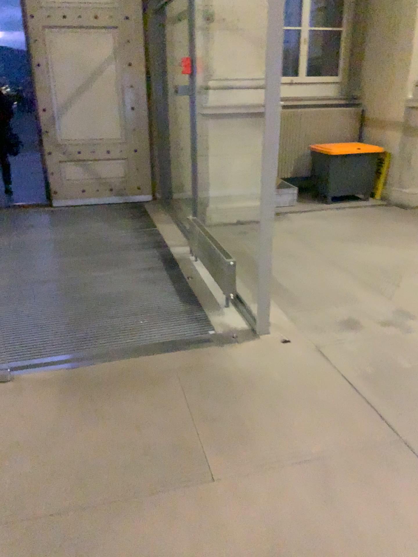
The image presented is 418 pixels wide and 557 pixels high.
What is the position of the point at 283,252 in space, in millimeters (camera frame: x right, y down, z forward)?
(721, -193, 4469)

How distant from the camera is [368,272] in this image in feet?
13.1

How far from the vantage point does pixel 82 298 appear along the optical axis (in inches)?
140

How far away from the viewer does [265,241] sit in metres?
3.40

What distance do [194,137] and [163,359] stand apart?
2.36 m

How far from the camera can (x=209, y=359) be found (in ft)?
9.09

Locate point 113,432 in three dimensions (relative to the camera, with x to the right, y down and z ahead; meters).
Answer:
(-0.44, 0.75, 2.17)

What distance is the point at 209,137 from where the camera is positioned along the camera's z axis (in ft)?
16.4

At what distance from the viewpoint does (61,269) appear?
4.10 m

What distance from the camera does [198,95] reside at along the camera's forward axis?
14.0 feet

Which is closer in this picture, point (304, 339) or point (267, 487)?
point (267, 487)

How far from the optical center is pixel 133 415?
7.50 feet

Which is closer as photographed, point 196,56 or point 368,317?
point 368,317

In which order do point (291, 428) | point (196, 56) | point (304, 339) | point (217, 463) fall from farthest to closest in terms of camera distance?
point (196, 56)
point (304, 339)
point (291, 428)
point (217, 463)

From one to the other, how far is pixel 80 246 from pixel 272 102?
2.44m

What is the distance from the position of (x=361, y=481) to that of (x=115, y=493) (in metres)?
1.00

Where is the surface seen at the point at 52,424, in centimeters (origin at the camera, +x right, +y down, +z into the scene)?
(-75, 73, 223)

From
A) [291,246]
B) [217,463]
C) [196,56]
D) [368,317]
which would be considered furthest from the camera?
[291,246]

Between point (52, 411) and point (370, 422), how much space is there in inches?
61.5

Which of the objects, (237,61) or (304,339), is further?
(237,61)

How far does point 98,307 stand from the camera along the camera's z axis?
3.42 meters

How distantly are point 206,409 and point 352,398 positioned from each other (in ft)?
2.49

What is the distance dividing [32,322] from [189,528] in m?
1.99
